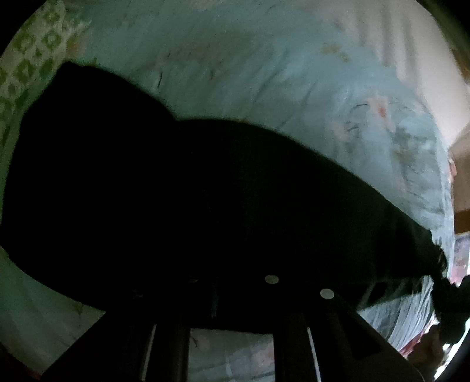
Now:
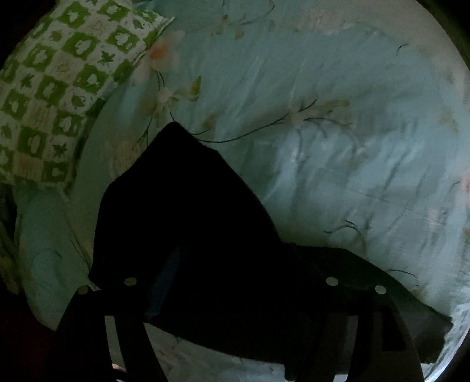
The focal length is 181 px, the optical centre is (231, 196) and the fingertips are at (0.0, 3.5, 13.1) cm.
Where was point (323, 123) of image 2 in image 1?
[183, 60]
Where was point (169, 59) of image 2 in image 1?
[80, 49]
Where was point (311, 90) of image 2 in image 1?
[177, 44]
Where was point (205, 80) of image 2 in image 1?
[99, 58]
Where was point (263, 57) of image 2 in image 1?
[143, 34]
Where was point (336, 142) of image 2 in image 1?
[193, 69]
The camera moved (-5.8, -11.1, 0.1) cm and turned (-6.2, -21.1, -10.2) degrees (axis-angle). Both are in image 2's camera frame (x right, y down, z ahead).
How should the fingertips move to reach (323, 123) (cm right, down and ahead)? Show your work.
Match in image 1: (183, 60)
Lens distortion: too large to triangulate
Depth: about 15.4 cm
Right of the camera: about 9.2 cm
Down from the camera: about -7.2 cm
Offset = (right, down, depth) - fingertips = (9.2, -7.2, 15.4) - (0.0, 3.5, 13.1) = (9.2, -10.7, 2.3) cm
Between the fingers? no
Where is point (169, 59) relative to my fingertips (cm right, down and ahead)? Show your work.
Match in image 1: (80, 49)
Lens distortion: too large to triangulate
Depth: about 17.8 cm
Right of the camera: about -8.2 cm
Down from the camera: about -17.9 cm
Offset = (right, down, depth) - fingertips = (-8.2, -17.9, 17.8) - (0.0, 3.5, 13.1) = (-8.2, -21.4, 4.7) cm
Between the fingers? no
